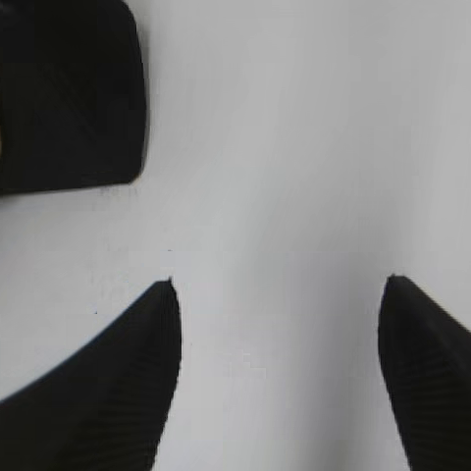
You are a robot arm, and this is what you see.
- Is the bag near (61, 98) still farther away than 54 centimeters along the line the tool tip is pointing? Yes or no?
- No
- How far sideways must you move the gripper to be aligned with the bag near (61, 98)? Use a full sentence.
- For the fingers to line up with the bag near (61, 98), the hand should shift 0.14 meters left.
